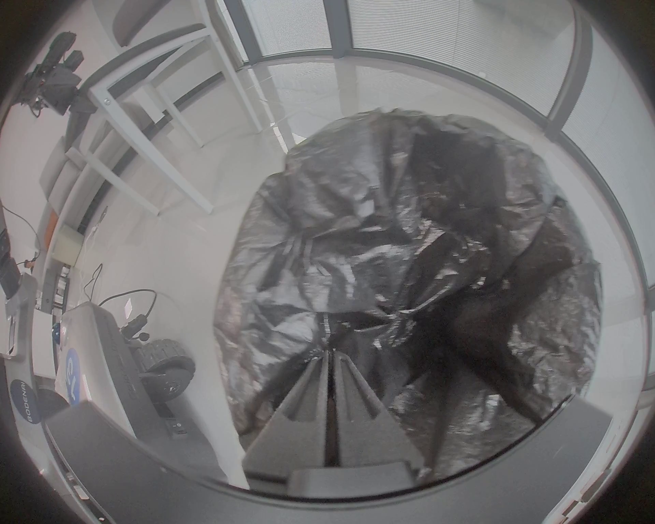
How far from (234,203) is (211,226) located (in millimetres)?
88

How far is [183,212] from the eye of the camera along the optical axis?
0.47m

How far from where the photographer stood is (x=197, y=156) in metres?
0.59

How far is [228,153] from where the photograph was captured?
53.0 cm

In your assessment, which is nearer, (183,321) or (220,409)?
(220,409)

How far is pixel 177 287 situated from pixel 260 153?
1.503ft

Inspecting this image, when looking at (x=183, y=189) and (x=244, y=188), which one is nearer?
(x=183, y=189)

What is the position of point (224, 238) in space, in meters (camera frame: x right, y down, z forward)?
(-0.245, -0.060, 0.390)

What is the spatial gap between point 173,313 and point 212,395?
22.6 centimetres

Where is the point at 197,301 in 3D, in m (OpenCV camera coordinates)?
(-0.299, 0.089, 0.347)

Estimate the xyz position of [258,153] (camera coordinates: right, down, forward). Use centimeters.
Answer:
(-21.6, -34.8, 48.5)

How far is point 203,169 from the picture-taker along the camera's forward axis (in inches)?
20.85

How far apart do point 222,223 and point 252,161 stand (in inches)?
8.91

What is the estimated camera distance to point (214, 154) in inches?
21.74

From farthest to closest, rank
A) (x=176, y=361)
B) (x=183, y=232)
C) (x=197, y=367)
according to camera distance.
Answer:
(x=183, y=232) → (x=197, y=367) → (x=176, y=361)

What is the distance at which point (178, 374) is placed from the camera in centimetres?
25.2

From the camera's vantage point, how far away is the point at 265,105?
2.091ft

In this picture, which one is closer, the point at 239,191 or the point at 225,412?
the point at 225,412

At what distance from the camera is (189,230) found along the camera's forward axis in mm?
430

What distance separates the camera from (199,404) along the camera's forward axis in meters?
0.27

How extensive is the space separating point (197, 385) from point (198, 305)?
0.18 m

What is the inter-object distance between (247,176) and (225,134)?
1.321ft

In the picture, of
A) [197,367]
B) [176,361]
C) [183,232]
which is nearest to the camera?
[176,361]
